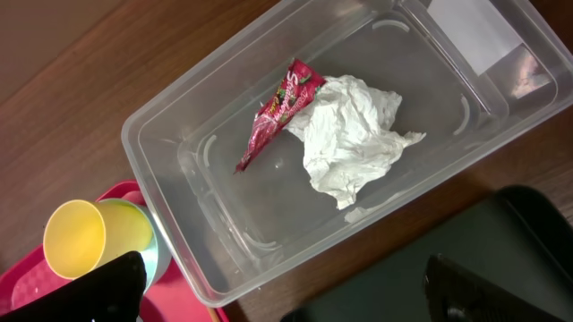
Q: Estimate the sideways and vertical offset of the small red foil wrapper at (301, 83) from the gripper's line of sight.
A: Right by 1.6 centimeters and up by 1.9 centimeters
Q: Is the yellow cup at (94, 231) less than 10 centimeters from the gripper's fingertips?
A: Nope
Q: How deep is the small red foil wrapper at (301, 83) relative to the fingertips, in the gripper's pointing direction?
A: About 23.0 centimeters
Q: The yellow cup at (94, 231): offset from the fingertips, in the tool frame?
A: Left by 20.3 centimeters, down by 12.5 centimeters and forward by 17.4 centimeters
